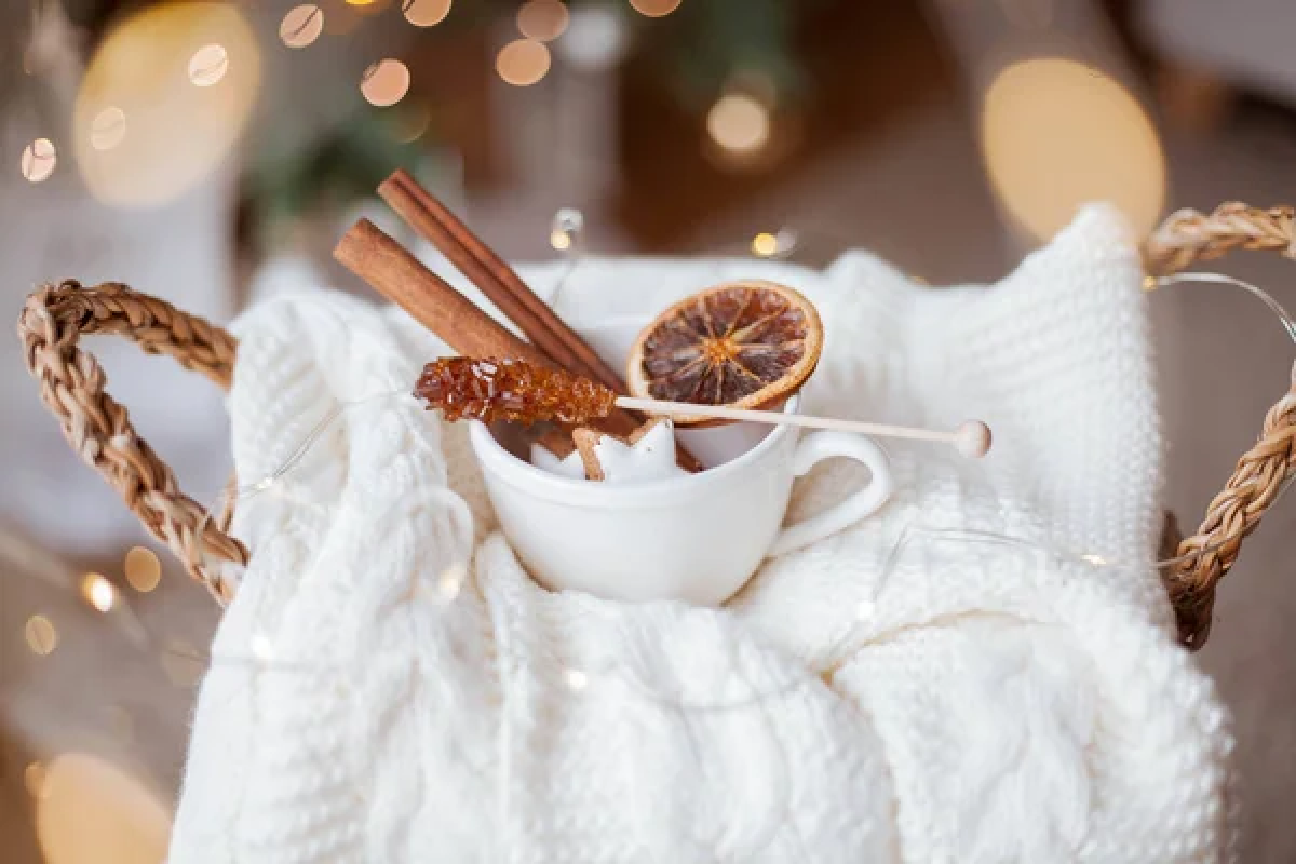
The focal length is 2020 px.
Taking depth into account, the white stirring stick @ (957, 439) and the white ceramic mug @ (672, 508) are 80 mm apart.
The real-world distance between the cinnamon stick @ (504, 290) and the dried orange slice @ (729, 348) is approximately 78 mm.
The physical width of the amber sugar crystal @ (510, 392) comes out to 17 mm.
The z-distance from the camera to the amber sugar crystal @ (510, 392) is 565 mm.
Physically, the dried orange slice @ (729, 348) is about 59 mm in length.
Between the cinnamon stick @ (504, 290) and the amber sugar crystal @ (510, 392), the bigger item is the cinnamon stick.
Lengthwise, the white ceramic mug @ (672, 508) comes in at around 112 mm.
